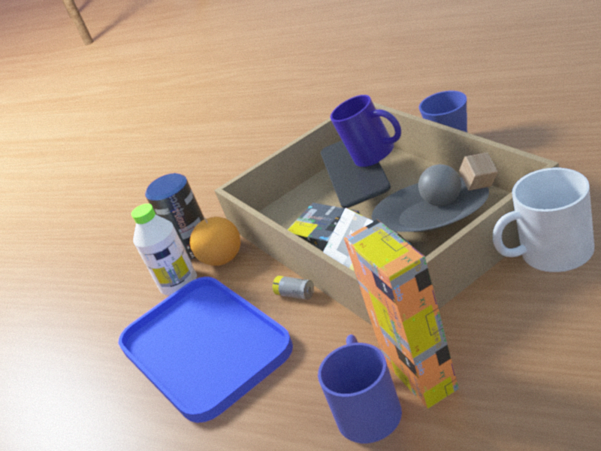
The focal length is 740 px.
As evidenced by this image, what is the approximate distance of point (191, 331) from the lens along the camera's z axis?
995 mm

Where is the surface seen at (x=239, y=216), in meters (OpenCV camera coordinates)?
(-0.091, -0.014, 1.102)

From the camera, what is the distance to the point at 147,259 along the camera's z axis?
104.6cm

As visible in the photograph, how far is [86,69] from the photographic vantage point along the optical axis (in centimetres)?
202.8

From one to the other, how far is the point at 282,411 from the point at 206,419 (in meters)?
0.092

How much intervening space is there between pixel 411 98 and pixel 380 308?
2.236ft

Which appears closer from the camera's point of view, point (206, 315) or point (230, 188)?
point (206, 315)

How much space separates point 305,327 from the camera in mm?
941

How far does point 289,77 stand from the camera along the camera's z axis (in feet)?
5.193

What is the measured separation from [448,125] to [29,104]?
4.097ft

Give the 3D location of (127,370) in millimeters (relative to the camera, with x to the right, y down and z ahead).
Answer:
(-228, 191, 975)

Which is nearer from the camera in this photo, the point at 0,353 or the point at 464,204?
the point at 464,204

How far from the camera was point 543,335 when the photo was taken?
0.817 m

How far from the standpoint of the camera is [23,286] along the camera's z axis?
1.220 metres

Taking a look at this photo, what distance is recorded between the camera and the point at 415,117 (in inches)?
44.54

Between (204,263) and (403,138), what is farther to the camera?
(403,138)

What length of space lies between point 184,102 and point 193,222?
1.981 feet
